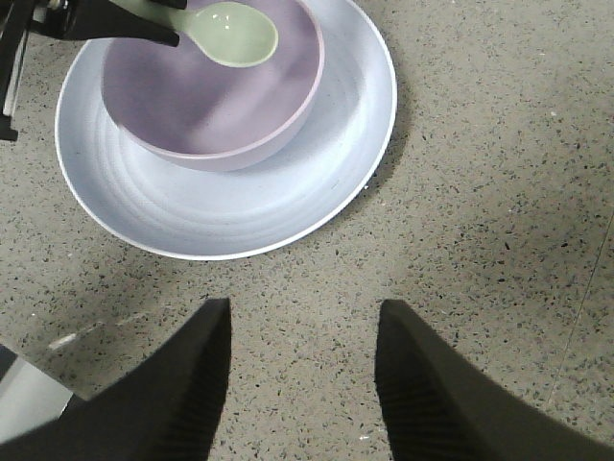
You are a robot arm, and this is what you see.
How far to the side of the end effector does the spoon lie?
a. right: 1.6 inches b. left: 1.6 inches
b
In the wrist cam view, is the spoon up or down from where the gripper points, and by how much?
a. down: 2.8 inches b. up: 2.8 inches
b
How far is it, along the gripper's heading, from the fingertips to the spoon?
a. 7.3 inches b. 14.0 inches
a
